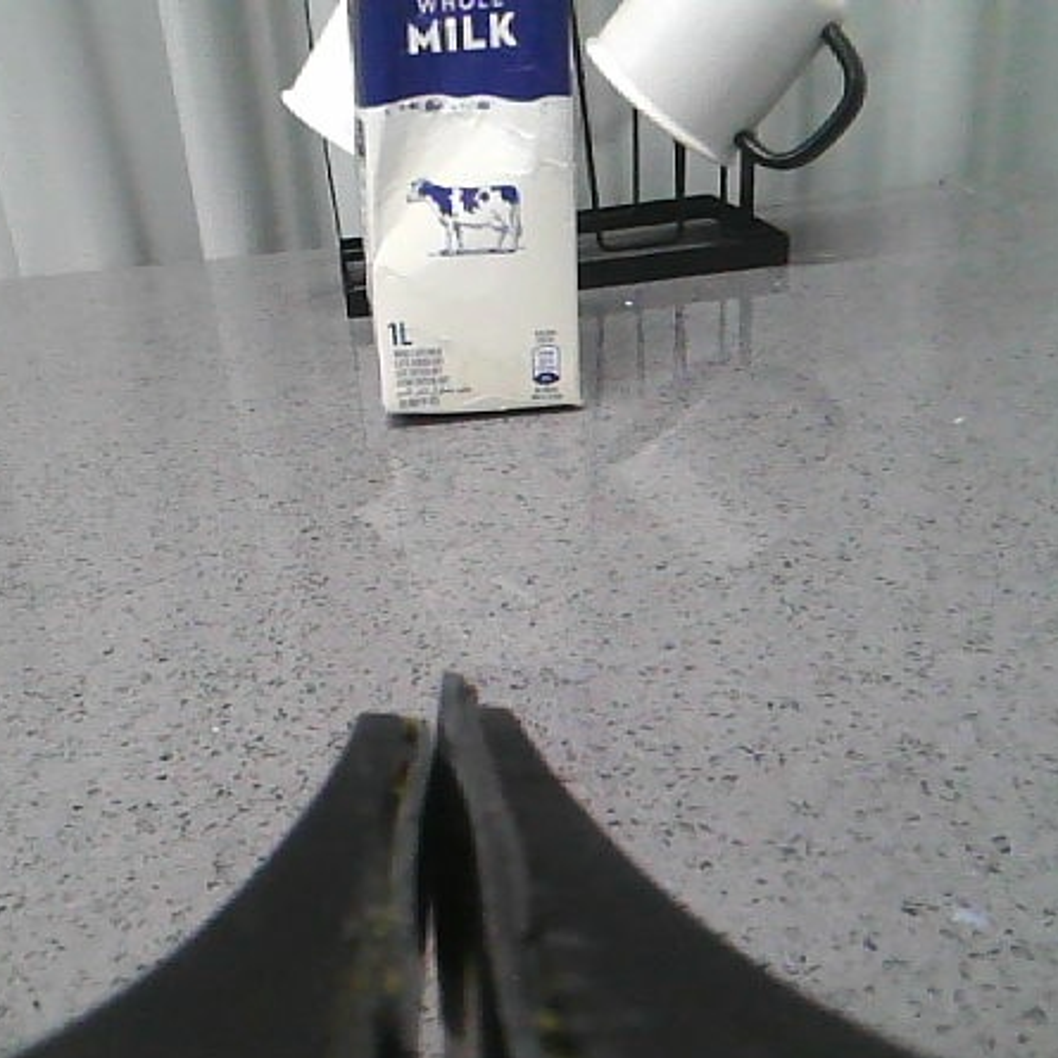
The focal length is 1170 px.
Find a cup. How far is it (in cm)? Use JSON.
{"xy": [702, 65], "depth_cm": 52.2}
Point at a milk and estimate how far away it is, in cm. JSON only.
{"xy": [464, 84], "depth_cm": 38.2}
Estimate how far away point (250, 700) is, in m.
0.277
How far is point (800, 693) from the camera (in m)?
0.257
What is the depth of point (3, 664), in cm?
30.3
